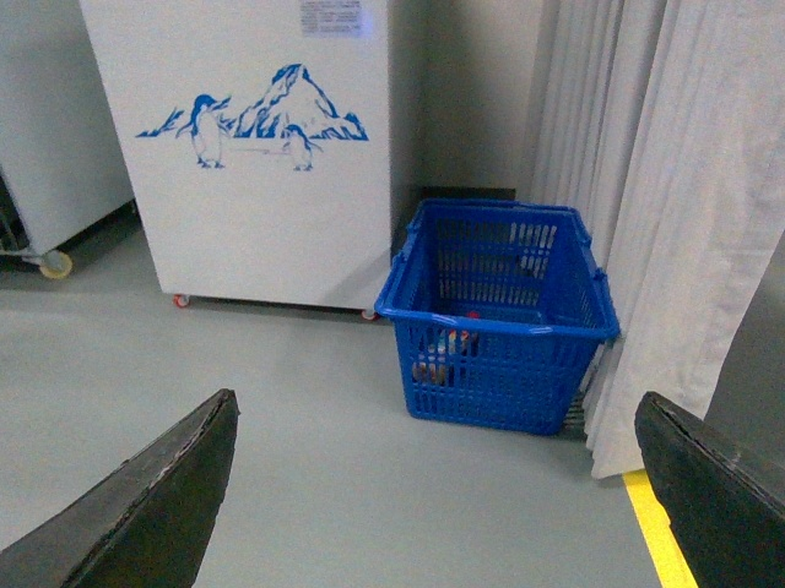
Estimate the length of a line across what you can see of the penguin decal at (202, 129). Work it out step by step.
Actual span ≈ 13.2 cm
Edges: (199, 164), (206, 94)
Span in pixels = √((206 - 199)² + (164 - 94)²) = 70 px
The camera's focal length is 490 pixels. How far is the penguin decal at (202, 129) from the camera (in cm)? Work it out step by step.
Depth = focal length · actual span / span in pixels = 490 · 13.2 / 70 = 92.4 cm
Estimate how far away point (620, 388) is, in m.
0.661
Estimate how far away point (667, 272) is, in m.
0.562
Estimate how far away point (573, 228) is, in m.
0.911
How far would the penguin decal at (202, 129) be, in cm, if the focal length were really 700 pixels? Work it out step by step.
Depth = focal length · actual span / span in pixels = 700 · 13.2 / 70 = 132.0 cm
